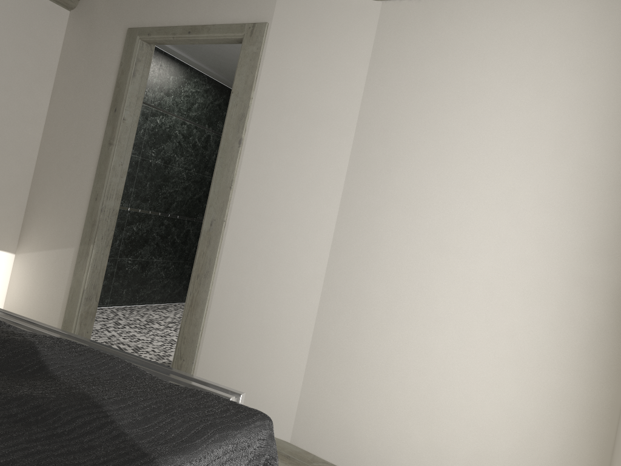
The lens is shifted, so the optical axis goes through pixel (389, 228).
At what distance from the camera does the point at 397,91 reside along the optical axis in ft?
10.0

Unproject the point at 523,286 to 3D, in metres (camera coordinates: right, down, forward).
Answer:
(0.65, 0.28, 2.57)

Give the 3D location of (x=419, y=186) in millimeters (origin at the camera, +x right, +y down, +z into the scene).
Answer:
(165, -233, 2912)

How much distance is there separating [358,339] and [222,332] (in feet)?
3.11

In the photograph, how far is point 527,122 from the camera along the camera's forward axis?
2661 millimetres

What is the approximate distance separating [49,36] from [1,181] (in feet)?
4.25

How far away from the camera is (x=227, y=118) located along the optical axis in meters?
3.51

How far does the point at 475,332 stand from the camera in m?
2.66

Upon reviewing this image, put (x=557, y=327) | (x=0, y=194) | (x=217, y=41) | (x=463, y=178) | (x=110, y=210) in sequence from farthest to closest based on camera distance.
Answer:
1. (x=0, y=194)
2. (x=110, y=210)
3. (x=217, y=41)
4. (x=463, y=178)
5. (x=557, y=327)

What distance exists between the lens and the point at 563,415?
7.92 ft

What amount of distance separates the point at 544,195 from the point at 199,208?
515 cm

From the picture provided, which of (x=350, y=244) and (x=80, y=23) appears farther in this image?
(x=80, y=23)

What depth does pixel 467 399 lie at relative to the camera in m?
2.64

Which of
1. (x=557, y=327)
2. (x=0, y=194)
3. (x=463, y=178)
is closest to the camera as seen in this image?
(x=557, y=327)

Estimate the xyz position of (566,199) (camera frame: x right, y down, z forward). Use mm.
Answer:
(842, -141, 2524)

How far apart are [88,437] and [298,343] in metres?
2.15

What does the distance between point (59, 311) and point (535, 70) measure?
3937 millimetres

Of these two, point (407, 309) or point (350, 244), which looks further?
point (350, 244)

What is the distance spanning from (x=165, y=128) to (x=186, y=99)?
1.51 feet

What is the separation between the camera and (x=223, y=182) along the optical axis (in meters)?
3.45

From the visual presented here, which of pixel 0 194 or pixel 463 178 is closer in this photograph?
pixel 463 178

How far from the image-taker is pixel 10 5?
419cm

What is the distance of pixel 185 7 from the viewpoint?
3.88 metres
